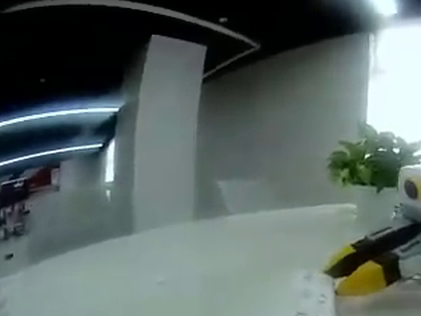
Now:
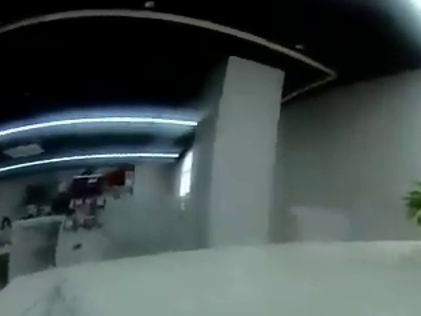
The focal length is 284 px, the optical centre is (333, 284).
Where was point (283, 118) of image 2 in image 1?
[204, 93]
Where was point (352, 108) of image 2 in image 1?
[275, 78]
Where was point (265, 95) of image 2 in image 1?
[187, 72]
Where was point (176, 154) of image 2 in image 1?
[99, 143]
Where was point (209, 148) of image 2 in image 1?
[132, 133]
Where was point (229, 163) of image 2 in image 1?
[152, 145]
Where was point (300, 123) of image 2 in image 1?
[222, 97]
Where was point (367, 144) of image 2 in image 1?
[290, 113]
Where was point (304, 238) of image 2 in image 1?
[230, 211]
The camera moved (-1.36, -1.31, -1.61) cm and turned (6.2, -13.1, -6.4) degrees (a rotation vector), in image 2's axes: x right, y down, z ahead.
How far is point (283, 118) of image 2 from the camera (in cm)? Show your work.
Same point in image 1: (204, 93)
Lens distortion: too large to triangulate
Estimated depth ≈ 369.6 cm
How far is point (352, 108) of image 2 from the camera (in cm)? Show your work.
Same point in image 1: (275, 78)
Lens distortion: too large to triangulate
Estimated depth ≈ 283.6 cm
